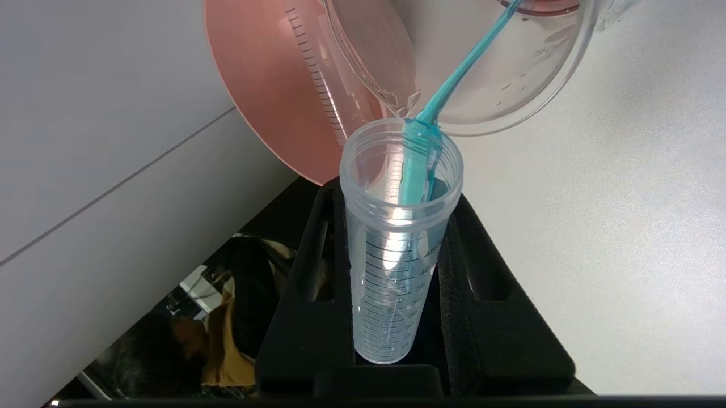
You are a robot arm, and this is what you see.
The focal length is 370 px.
Q1. hey which is further back, the spot at pixel (674, 198) or the spot at pixel (129, 200)
(A) the spot at pixel (129, 200) (B) the spot at pixel (674, 198)
A1. A

Q2. Tell me the distance between the camera and the spot at pixel (37, 369).
(A) 465 millimeters (B) 224 millimeters
A2. A

Q3. In terms of distance to the camera, which is greater: the spot at pixel (47, 317) or the spot at pixel (325, 164)?
(A) the spot at pixel (47, 317) (B) the spot at pixel (325, 164)
A3. A

Q4. Straight-line distance, the spot at pixel (47, 317) to the spot at pixel (129, 200)?
(A) 167 millimeters (B) 50 millimeters (C) 92 millimeters
A4. A

